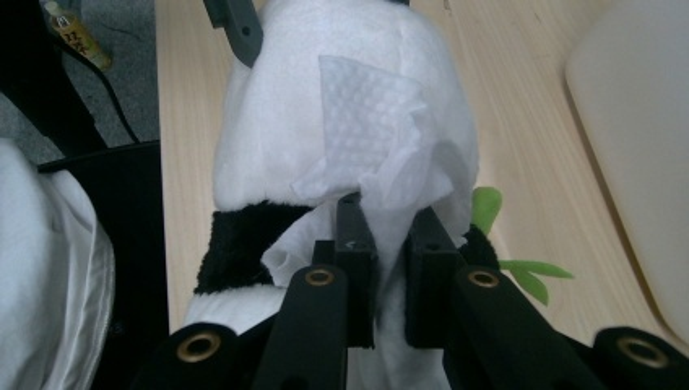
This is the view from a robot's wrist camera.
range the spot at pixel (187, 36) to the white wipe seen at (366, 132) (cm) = 26
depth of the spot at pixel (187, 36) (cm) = 30
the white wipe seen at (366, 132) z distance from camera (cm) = 11
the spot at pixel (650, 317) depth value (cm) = 23
